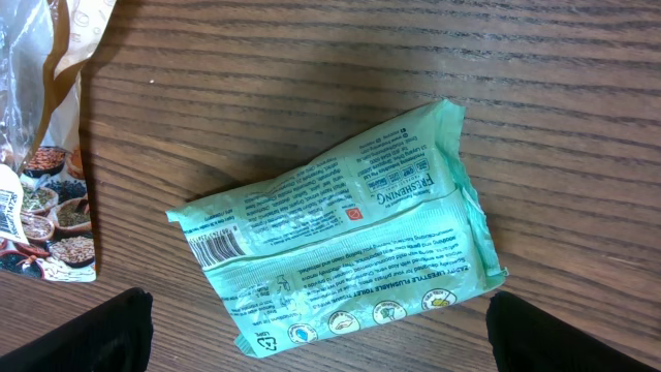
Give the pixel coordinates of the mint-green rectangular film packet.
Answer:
(341,243)

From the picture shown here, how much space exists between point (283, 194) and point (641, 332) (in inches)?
6.28

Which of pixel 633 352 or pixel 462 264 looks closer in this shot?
pixel 462 264

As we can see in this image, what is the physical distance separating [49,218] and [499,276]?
0.193m

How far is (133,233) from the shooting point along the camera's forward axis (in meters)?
0.170

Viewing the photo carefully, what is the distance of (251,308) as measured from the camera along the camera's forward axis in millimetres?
140

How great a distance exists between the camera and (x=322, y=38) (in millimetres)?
133

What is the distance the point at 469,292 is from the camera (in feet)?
0.392

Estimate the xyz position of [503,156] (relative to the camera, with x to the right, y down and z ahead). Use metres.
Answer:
(0.070, -0.011, 0.132)

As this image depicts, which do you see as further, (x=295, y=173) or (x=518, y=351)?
(x=295, y=173)

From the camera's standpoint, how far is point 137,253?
0.172 metres

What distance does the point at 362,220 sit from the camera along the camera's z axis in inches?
4.77

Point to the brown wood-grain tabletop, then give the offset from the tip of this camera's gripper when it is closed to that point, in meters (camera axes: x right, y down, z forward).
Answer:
[578,123], offset (0.095, -0.058, 0.030)

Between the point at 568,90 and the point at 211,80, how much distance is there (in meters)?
0.142

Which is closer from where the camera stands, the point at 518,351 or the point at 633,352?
the point at 518,351

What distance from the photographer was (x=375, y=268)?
127 mm

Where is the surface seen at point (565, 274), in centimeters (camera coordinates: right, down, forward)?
(10.0, 3.8, 13.9)

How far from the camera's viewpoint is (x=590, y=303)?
0.140 m

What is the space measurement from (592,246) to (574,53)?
0.251ft
